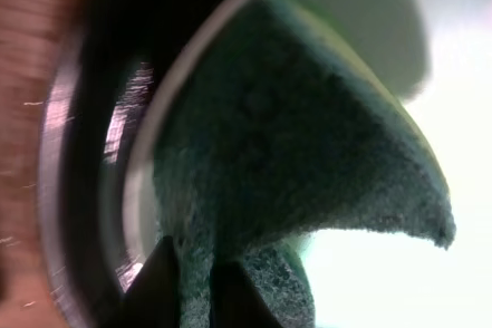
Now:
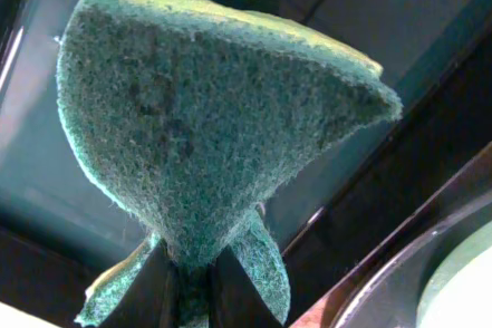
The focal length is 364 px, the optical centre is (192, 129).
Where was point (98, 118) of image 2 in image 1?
moved
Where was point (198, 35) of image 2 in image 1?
moved
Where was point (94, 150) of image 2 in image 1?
moved
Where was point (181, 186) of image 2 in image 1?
moved
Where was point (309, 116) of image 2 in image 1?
moved
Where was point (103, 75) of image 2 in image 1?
moved
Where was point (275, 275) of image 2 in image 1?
moved
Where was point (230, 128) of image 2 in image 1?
moved
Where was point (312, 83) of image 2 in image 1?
moved
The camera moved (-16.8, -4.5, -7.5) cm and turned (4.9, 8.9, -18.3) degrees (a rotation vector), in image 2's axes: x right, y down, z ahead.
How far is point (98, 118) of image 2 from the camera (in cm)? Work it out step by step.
In image 1: it moved, so can't triangulate
Estimated depth ≈ 7.8 cm
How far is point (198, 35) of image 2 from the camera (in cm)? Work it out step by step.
In image 1: it moved, so can't triangulate
Estimated depth ≈ 6.8 cm
